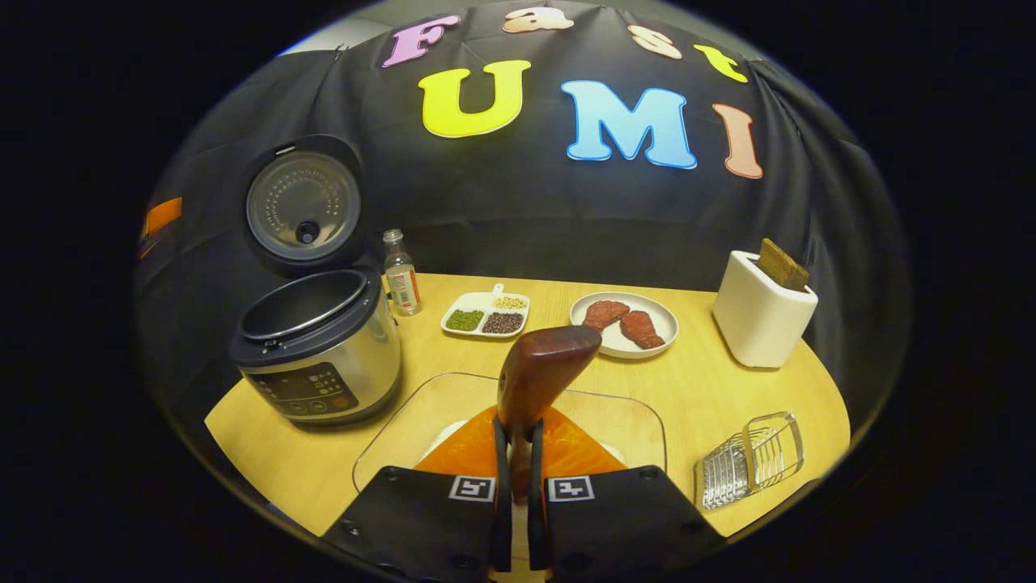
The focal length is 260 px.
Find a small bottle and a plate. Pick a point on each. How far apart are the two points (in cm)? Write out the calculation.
Small bottle: at (397, 260), depth ~ 45.4 cm
Plate: at (476, 300), depth ~ 55.3 cm
Offset in the image plane ~ 16.6 cm
Depth offset = 55.3 - 45.4 = 9.9 cm
Total distance = sqrt(offset in the image plane**2 + depth offset**2) = sqrt(16.6**2 + 9.9**2) = 19.3 cm
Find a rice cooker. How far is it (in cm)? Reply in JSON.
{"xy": [314, 342], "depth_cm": 17.1}
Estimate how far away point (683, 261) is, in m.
0.657
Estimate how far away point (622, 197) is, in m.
0.599
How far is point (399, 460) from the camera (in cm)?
21.0
